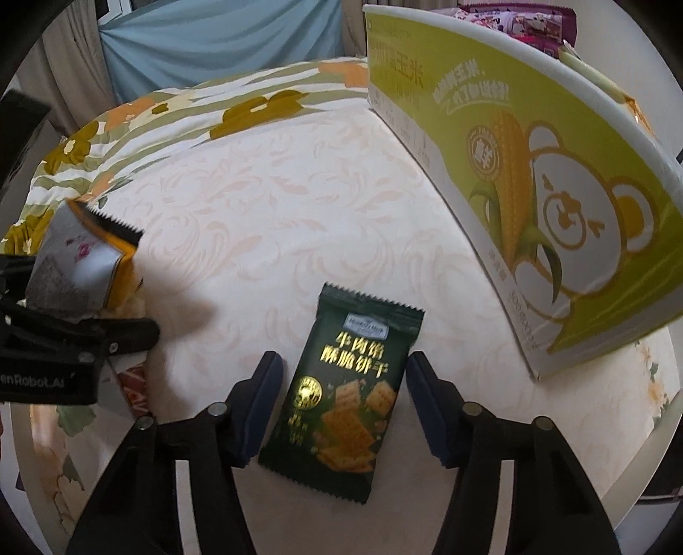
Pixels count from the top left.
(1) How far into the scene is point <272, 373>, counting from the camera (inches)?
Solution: About 4.0 in from the camera.
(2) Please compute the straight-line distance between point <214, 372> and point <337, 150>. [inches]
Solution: Looks like 7.3 in.
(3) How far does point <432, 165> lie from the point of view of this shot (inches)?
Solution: Somewhere near 6.5 in.
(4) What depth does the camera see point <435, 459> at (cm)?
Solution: It's 9.9 cm away.
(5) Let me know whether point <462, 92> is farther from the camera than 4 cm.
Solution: Yes
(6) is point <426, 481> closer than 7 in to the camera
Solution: Yes
